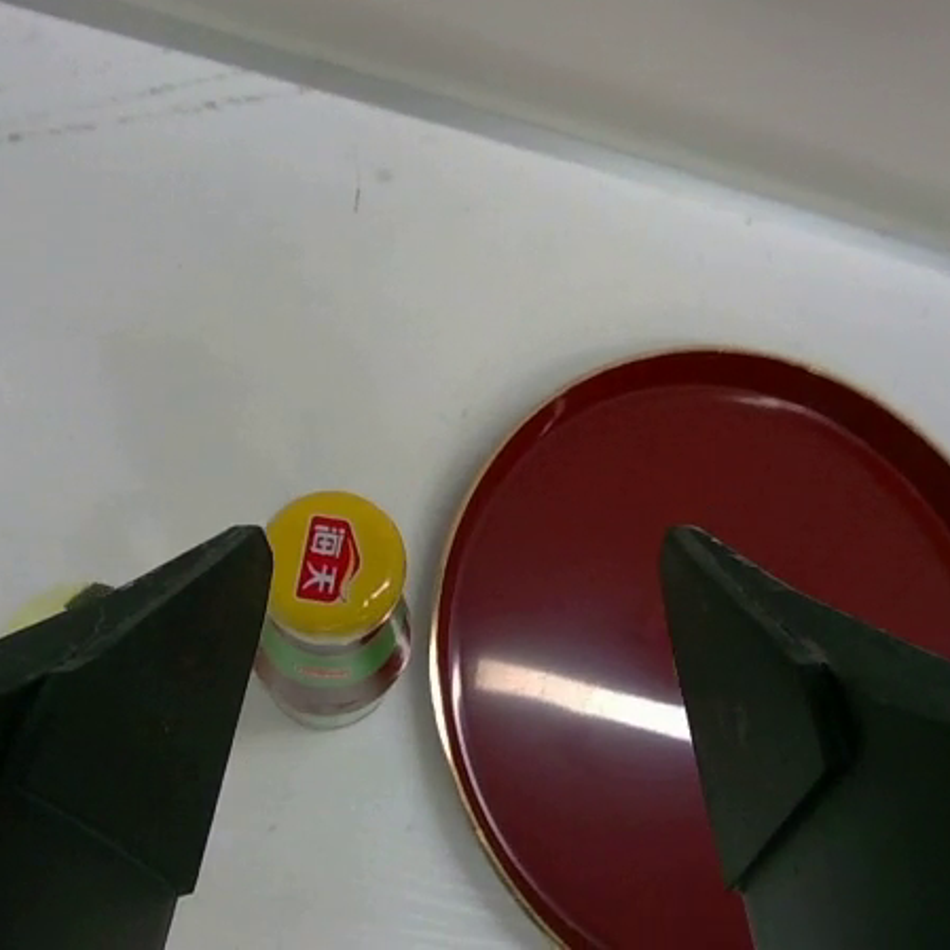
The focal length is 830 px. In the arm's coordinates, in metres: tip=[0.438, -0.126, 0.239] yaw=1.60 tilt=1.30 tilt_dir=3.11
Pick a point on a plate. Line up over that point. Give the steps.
Plate: at (561, 722)
Spot straight below the gripper: (401, 644)
Gap right in the picture ≈ 0.084 m
Gap up in the picture ≈ -0.008 m
Picture right, in the arm's axes = (cos(yaw), sin(yaw)) = (cos(1.60), sin(1.60)) = (-0.029, 1.000)
Picture up, in the arm's axes = (-sin(yaw), cos(yaw)) = (-1.000, -0.029)
Move = gap right * picture right + gap up * picture up = 0.084 * (-0.029, 1.000) + (-0.008) * (-1.000, -0.029) = (0.006, 0.084) m
Target = tip + move = (0.438, -0.126) + (0.006, 0.084) = (0.444, -0.042) m
Length of the move = sqrt(0.006^2 + 0.084^2) = 0.084 m
Lined up before moving (within 0.02 m)? 0.084 >= 0.02, so no
